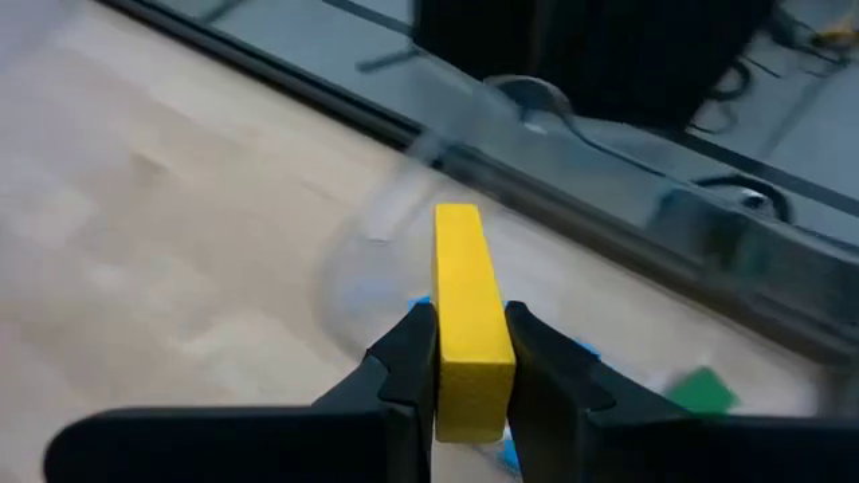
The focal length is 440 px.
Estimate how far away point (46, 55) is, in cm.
40.2
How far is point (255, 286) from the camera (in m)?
0.285
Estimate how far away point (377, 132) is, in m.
0.343
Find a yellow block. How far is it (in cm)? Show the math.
Pixel: (465, 290)
Edge pixels: (438, 324), (507, 322)
Span in pixels = √((507 − 438)² + (324 − 322)²) = 69 px
Actual span ≈ 1.5 cm
Depth = focal length × actual span ÷ span in pixels = 440 × 1.5 ÷ 69 = 9.6 cm
